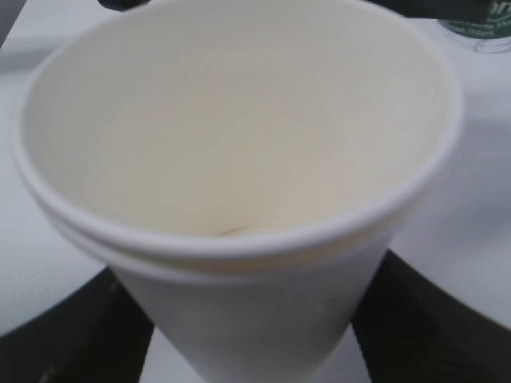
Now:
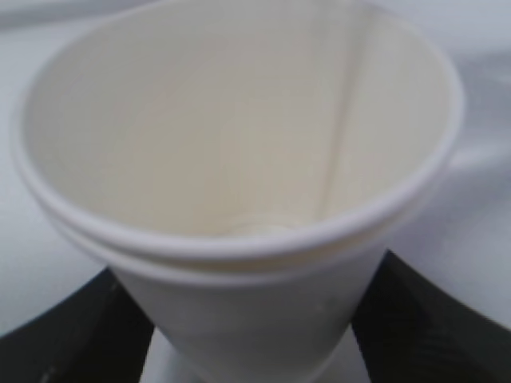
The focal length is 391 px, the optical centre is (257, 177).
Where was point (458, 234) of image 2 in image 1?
[446, 258]
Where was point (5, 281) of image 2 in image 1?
[62, 292]
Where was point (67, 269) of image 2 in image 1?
hidden
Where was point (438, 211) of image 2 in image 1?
[429, 238]
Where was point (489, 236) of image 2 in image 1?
[471, 260]
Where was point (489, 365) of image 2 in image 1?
on the gripper
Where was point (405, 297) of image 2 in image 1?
on the gripper
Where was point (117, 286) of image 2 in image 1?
on the gripper
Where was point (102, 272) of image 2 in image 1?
on the gripper
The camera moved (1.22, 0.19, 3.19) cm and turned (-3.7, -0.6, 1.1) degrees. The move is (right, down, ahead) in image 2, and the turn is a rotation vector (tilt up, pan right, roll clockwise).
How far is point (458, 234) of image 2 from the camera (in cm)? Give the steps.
Same point in image 1: (446, 258)
Lens distortion: small
With the camera's turn undone = (446, 258) rotated by (3.7, 0.6, -1.1) degrees = (450, 229)
Shift in x = 450 − 458 = -8 px, too small to triangulate
Depth ≈ 16.1 cm
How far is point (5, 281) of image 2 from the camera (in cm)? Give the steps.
Same point in image 1: (62, 292)
Lens distortion: small
With the camera's turn undone = (62, 292) rotated by (3.7, 0.6, -1.1) degrees = (72, 268)
Shift in x = 72 − 5 = 67 px
Pixels from centre = 72 − 257 = -185 px
Depth = (focal length × move right − pixels from centre × move ahead) / shift = (391 × 1.22 − (-185) × 3.19) / 67 = (477.02 − (-590.15)) / 67 = 1067.17 / 67 = 15.9 cm
